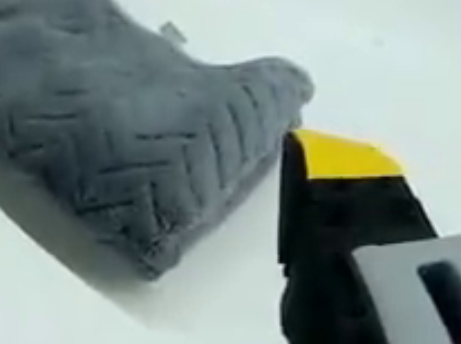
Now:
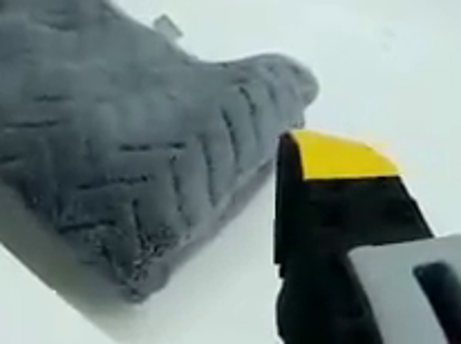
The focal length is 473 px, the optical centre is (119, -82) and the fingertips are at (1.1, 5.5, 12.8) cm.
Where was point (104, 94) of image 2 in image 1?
[118, 91]
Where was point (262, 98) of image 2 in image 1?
[264, 96]
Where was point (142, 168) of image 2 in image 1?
[158, 154]
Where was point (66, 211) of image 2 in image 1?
[87, 193]
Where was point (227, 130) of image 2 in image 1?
[233, 123]
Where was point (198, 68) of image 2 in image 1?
[202, 70]
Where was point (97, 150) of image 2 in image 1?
[115, 139]
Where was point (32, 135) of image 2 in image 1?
[53, 126]
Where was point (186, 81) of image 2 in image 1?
[194, 80]
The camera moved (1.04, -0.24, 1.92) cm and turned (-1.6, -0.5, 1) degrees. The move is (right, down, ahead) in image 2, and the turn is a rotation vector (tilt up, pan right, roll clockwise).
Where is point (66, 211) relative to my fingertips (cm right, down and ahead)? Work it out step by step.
In image 1: (87, 193)
Lens distortion: too large to triangulate
Depth ≈ 15.3 cm
Right of the camera ≈ -2.0 cm
Down from the camera ≈ 11.1 cm
Offset = (right, down, depth) − fingertips = (-2.0, 11.1, 15.3) − (1.1, 5.5, 12.8) = (-3.1, 5.6, 2.5) cm
Is that point where the fingertips would close? no
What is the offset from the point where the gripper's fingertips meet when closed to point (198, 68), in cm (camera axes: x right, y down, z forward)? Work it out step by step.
In image 1: (202, 70)
Lens distortion: small
Without the rotation = (202, 70) rotated by (1.6, 0.5, -1) degrees = (208, 54)
Shift in y = 54 − 68 = -14 px
Pixels from centre = 54 − (-82) = 136 px
Depth = (focal length × move down − pixels from centre × move ahead) ÷ shift = (473 × (-0.24) − 136 × 1.92) ÷ (-14) = (-113.52 − 261.12) ÷ (-14) = -374.64 ÷ (-14) = 26.8 cm
Right of the camera ≈ 4.6 cm
Down from the camera ≈ 8.9 cm
Offset = (right, down, depth) − fingertips = (4.6, 8.9, 26.8) − (1.1, 5.5, 12.8) = (3.5, 3.4, 14.0) cm
Is that point where the fingertips would close? no
